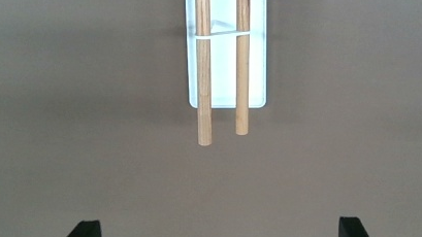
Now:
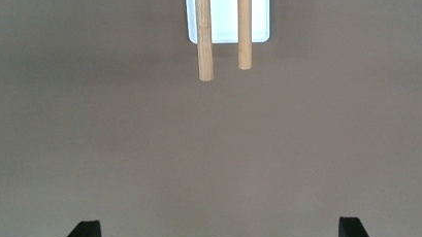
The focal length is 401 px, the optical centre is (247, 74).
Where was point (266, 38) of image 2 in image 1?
[263, 104]
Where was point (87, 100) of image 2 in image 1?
[88, 160]
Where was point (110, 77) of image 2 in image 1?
[112, 138]
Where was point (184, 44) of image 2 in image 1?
[184, 108]
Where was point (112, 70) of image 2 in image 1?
[115, 132]
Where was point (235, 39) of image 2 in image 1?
[233, 105]
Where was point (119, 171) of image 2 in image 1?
[114, 232]
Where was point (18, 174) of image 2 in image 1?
[13, 234]
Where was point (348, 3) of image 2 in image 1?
[340, 73]
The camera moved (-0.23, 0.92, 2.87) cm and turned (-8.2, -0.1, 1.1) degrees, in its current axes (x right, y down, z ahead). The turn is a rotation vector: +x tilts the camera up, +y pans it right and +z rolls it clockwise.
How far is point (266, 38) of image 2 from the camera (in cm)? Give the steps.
Same point in image 1: (263, 104)
Lens distortion: small
Without the rotation = (263, 104) rotated by (8.2, 0.1, -1.1) degrees = (264, 46)
Shift in y = 46 - 38 = 8 px, too small to triangulate
Depth ≈ 52.4 cm
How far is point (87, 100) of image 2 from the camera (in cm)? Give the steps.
Same point in image 1: (88, 160)
Lens distortion: small
Without the rotation = (88, 160) rotated by (8.2, 0.1, -1.1) degrees = (93, 104)
Shift in x = 93 - 87 = 6 px, too small to triangulate
Depth ≈ 56.1 cm
